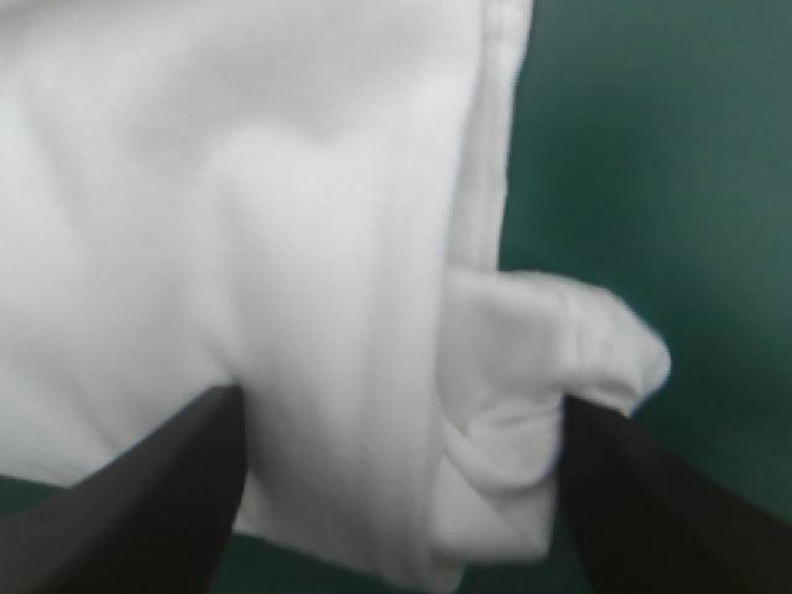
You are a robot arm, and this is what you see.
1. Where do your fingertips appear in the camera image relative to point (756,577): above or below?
above
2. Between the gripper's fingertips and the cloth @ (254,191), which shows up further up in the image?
the cloth @ (254,191)
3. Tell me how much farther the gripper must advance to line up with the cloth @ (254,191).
0.012 metres
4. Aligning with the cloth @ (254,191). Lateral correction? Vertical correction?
0.028 metres to the left, 0.046 metres up
